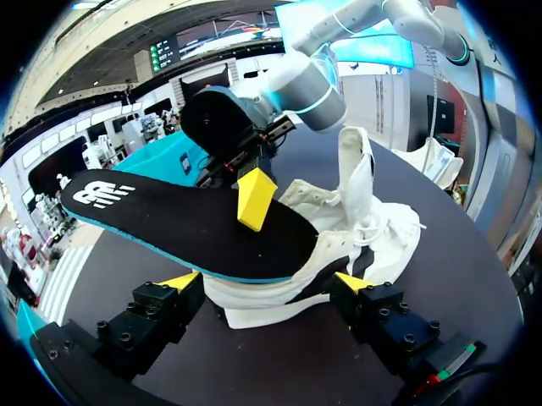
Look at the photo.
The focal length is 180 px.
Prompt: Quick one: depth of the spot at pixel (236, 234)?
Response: 11.7 cm

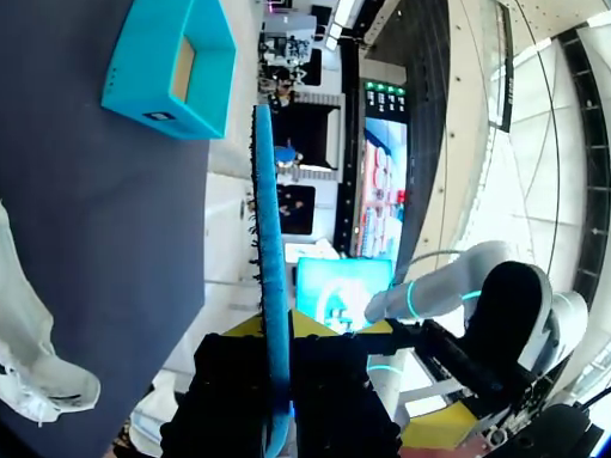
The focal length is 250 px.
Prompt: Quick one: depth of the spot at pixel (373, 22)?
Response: 580.5 cm

